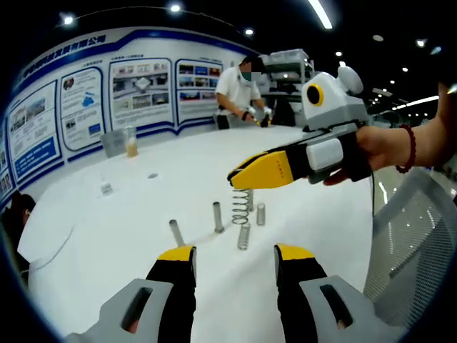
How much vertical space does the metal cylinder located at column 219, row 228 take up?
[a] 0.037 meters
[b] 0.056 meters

[b] 0.056 meters

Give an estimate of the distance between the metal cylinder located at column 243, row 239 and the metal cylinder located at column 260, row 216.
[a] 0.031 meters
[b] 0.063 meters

[b] 0.063 meters

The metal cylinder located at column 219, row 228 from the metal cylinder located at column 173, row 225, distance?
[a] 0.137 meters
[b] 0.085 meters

[b] 0.085 meters

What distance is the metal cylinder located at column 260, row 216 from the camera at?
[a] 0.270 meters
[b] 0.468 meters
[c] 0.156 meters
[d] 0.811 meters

[a] 0.270 meters

